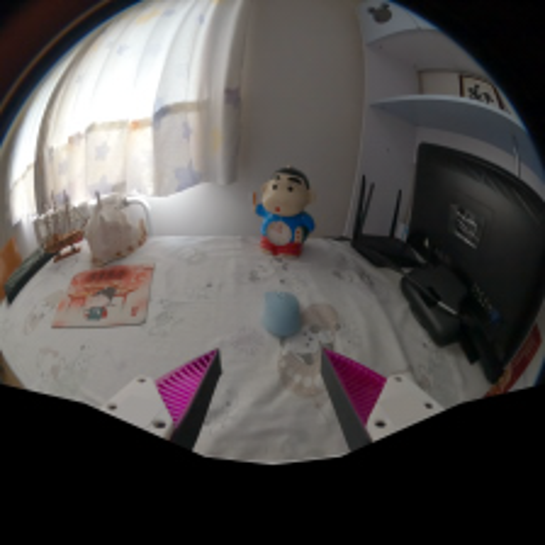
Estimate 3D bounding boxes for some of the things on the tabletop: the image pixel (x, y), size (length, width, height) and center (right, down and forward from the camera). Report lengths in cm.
light blue object: [281, 315], [6.5, 6.4, 3.6], [1.6, 7.1, 34.3] cm

